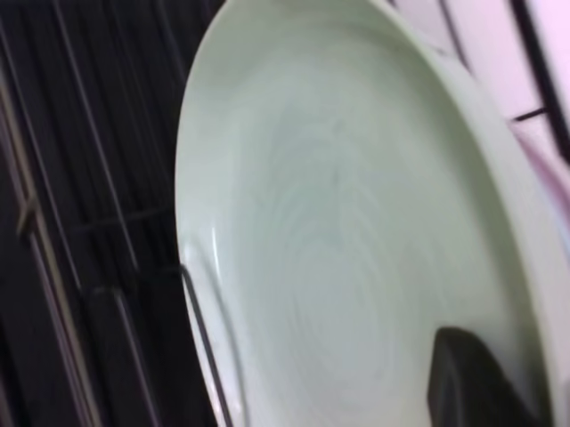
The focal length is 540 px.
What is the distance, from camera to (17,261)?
27.7 cm

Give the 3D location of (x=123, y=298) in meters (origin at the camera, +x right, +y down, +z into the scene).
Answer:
(-0.084, 0.038, 0.298)

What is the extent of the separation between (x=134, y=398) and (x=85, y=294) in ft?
0.20

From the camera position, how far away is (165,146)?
1.064 feet

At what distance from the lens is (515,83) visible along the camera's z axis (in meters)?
0.35

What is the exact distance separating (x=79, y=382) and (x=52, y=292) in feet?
0.16

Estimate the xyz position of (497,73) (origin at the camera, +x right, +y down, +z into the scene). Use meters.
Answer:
(0.145, -0.102, 0.356)

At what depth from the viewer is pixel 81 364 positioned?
11.16 inches

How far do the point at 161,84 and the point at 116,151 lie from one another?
0.05 m

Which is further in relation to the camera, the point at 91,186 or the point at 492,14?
the point at 492,14

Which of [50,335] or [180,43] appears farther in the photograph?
[180,43]

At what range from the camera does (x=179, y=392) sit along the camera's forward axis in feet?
1.00

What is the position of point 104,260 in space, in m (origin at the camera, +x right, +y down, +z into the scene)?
(-0.093, 0.017, 0.297)

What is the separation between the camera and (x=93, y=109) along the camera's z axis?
1.010 feet

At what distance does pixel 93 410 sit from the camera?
0.925ft

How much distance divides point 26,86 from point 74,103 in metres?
0.03

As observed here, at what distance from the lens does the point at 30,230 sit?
28.2 centimetres

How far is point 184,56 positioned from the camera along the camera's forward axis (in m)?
0.34

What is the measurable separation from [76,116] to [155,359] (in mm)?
142

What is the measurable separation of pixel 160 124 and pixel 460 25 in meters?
0.22
